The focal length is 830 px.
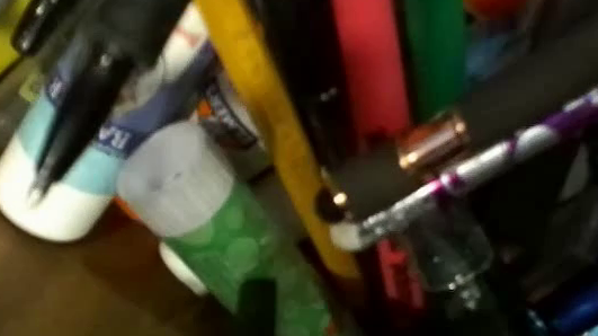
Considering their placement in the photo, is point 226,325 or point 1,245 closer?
point 1,245

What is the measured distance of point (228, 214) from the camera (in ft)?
0.494

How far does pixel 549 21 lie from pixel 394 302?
5.9 cm

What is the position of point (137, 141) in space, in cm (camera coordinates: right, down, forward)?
(-2.9, -0.5, 14.9)

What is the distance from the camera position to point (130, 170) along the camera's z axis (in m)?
0.149

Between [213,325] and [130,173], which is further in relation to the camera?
[213,325]

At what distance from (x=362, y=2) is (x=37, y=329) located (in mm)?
83

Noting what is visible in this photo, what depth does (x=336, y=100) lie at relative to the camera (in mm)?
139

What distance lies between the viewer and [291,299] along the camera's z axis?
161mm

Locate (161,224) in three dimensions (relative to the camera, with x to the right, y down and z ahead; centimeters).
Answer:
(-2.5, 1.1, 15.2)

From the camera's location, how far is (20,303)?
15.2 centimetres

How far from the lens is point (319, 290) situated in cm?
16.4

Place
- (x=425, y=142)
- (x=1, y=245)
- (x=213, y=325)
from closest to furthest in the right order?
(x=425, y=142) < (x=1, y=245) < (x=213, y=325)

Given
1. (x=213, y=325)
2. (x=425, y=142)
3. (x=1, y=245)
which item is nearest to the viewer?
(x=425, y=142)

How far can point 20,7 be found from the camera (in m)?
0.147

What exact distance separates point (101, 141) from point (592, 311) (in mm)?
105

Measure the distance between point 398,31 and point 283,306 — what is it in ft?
0.192

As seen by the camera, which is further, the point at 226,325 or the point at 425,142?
the point at 226,325

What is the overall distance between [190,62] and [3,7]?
3.4 cm

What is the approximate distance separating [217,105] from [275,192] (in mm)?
20

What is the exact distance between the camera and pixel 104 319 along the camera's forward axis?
16.4 centimetres

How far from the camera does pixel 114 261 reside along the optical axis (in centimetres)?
17.7

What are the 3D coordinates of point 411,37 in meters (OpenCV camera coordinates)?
(0.018, -0.021, 0.134)
